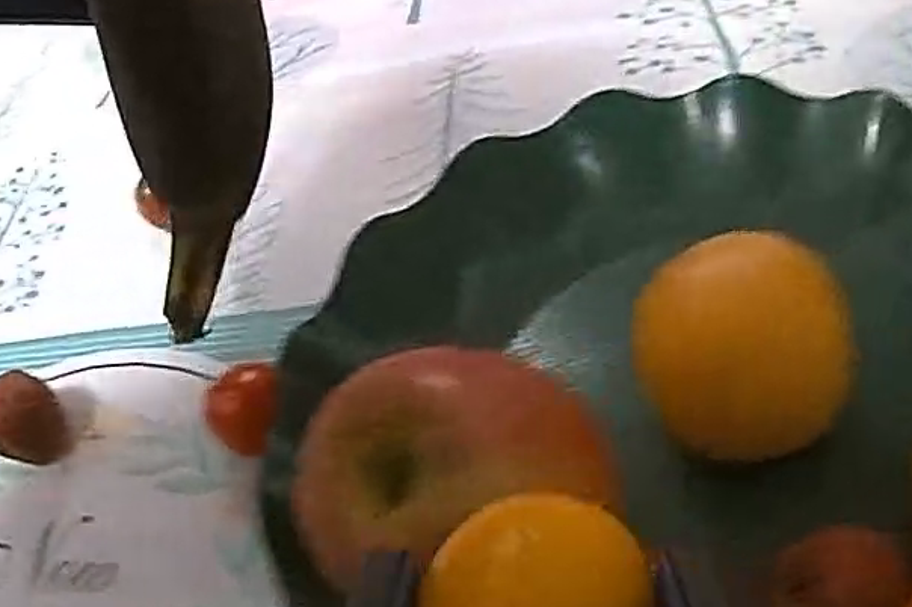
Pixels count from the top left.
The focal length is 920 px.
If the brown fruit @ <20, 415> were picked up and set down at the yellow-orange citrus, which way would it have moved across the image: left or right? right
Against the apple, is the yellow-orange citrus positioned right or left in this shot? right
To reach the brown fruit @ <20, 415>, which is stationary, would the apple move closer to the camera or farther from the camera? farther
